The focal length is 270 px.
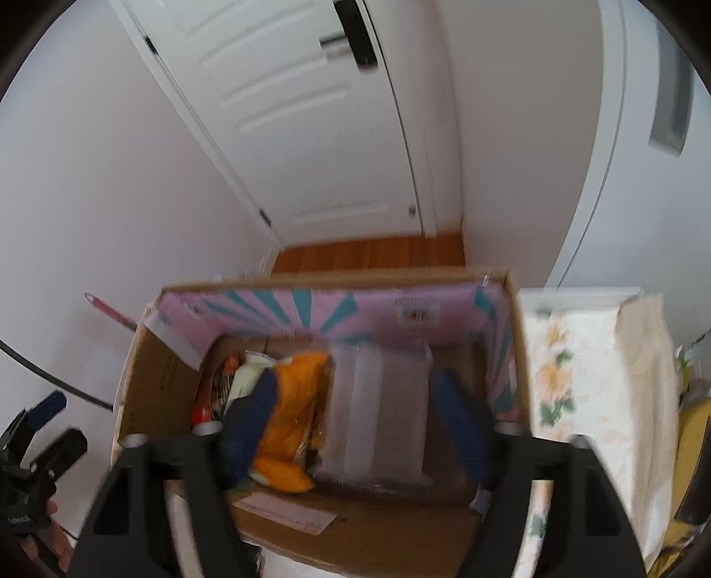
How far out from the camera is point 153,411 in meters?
0.204

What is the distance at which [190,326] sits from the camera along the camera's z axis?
264 millimetres

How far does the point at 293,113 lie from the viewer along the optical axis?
31.05 inches

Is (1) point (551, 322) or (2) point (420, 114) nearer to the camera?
(1) point (551, 322)

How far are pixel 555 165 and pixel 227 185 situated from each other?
1271 mm

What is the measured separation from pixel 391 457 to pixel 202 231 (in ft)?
3.708

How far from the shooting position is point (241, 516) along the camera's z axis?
0.118m

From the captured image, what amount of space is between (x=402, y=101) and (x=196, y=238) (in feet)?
3.038

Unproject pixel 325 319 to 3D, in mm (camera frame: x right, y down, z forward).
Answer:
(-24, 12, 213)

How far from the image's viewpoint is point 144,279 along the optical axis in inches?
28.41

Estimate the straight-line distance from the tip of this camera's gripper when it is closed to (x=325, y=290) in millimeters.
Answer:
70

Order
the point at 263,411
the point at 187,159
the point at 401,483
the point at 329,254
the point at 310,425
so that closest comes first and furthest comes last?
the point at 263,411, the point at 401,483, the point at 310,425, the point at 187,159, the point at 329,254

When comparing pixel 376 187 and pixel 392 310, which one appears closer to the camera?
pixel 392 310

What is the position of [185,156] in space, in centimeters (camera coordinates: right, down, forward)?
(-68.8, -59.5, 82.6)

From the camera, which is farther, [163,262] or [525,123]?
[163,262]

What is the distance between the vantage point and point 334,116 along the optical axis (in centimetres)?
79.6

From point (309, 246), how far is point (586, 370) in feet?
4.625

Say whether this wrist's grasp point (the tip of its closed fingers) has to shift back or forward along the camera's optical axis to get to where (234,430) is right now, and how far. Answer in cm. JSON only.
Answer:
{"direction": "back", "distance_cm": 5.9}

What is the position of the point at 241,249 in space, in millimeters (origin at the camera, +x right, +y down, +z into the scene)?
(-551, -263, 1222)

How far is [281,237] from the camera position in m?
1.429

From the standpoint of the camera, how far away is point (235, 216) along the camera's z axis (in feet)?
3.812

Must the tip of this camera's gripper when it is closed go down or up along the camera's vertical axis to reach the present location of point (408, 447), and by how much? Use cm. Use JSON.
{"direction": "down", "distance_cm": 5.4}

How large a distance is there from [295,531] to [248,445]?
3.82 inches

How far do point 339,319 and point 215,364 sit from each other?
0.181m

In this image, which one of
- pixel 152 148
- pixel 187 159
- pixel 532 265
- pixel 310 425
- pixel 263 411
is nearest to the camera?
pixel 263 411

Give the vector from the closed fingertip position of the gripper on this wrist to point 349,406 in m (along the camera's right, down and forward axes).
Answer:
(-0.006, 0.038, 0.059)

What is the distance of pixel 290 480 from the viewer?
0.157 m
